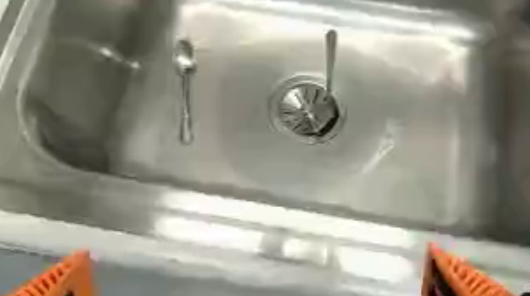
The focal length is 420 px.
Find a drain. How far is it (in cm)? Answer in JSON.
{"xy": [306, 112], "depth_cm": 59.2}
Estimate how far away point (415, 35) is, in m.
0.601
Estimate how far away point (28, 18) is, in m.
0.421
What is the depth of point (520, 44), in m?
0.527
